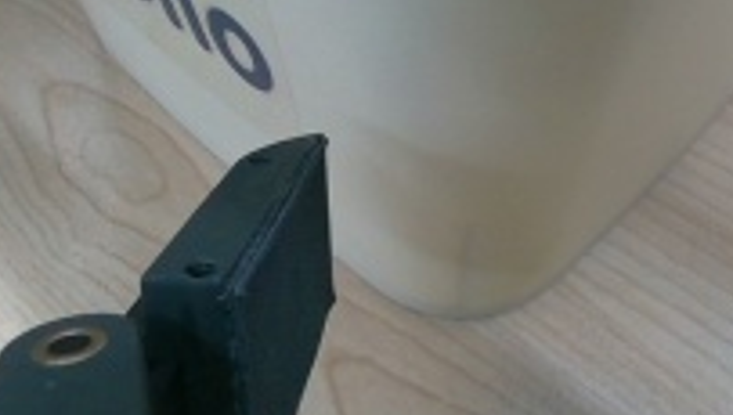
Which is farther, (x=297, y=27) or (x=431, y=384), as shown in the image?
(x=431, y=384)

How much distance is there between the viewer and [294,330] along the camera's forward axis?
0.087 meters

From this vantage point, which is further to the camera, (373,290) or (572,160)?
(373,290)

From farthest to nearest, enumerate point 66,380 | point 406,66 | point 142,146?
point 142,146
point 406,66
point 66,380

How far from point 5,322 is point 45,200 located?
0.028m

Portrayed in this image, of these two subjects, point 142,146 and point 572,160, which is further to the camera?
point 142,146

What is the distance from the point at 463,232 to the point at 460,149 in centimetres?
2.0

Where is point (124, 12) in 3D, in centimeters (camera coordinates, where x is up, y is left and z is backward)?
(4.2, 5.0, -17.2)

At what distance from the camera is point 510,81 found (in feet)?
0.337

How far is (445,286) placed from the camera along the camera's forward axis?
144 millimetres

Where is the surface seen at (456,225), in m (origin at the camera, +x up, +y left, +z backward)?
(-0.003, -0.015, -0.129)

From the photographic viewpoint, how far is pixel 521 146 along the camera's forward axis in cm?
11.4

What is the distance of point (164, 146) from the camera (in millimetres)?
181

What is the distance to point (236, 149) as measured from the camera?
6.57 inches

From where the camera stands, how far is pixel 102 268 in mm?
165

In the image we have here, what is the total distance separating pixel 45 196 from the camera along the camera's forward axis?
17.5 cm

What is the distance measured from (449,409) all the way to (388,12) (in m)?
0.077

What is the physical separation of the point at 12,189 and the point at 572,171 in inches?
4.69

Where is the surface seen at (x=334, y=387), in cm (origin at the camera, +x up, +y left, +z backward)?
(-3.3, 0.5, -14.8)

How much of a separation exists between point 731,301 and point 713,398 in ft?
0.070

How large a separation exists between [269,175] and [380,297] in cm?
7.1

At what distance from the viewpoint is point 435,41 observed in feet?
0.328

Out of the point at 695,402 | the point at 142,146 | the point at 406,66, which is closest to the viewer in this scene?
the point at 406,66
